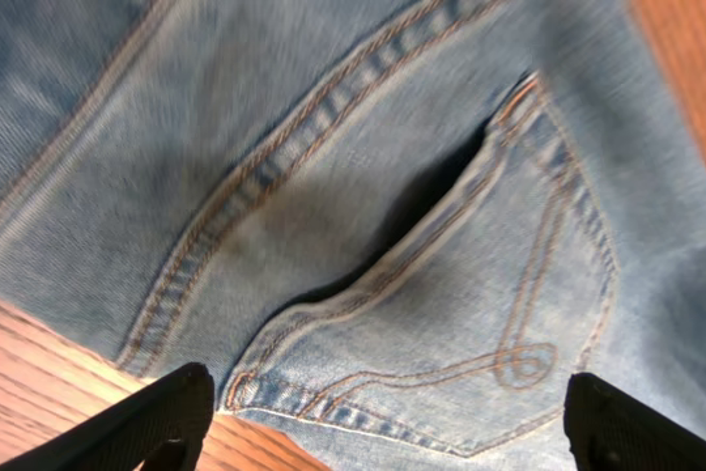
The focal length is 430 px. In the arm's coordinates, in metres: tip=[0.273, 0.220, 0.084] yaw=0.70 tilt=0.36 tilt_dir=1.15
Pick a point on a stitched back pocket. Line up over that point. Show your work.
Stitched back pocket: pixel (426, 360)
Where the gripper would land: (317, 252)
Error right in the image ≈ 0.051 m
Error up in the image ≈ -0.060 m
Image right, in the arm's axes = (cos(yaw), sin(yaw)) = (cos(0.70), sin(0.70)) = (0.765, 0.644)
Image up, in the arm's axes = (-sin(yaw), cos(yaw)) = (-0.644, 0.765)
Move = error right × image right + error up × image up = 0.051 × (0.765, 0.644) + (-0.060) × (-0.644, 0.765) = (0.078, -0.013) m
New position = tip + move = (0.273, 0.220) + (0.078, -0.013) = (0.351, 0.207) m
Length of the move = √(0.078² + (-0.013)²) = 0.079 m
Lined up already (within 0.02 m)? 0.079 ≥ 0.02, so no
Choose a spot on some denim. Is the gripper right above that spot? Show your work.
Denim: pixel (369, 202)
Where the gripper would land: (317, 252)
Error right in the image ≈ 0.024 m
Error up in the image ≈ 0.020 m
Image right, in the arm's axes = (cos(yaw), sin(yaw)) = (cos(0.70), sin(0.70)) = (0.765, 0.644)
Image up, in the arm's axes = (-sin(yaw), cos(yaw)) = (-0.644, 0.765)
Move = error right × image right + error up × image up = 0.024 × (0.765, 0.644) + 0.020 × (-0.644, 0.765) = (0.005, 0.031) m
New position = tip + move = (0.273, 0.220) + (0.005, 0.031) = (0.278, 0.251) m
Length of the move = √(0.005² + 0.031²) = 0.031 m
Lined up (within 0.02 m)? 0.031 ≥ 0.02, so no
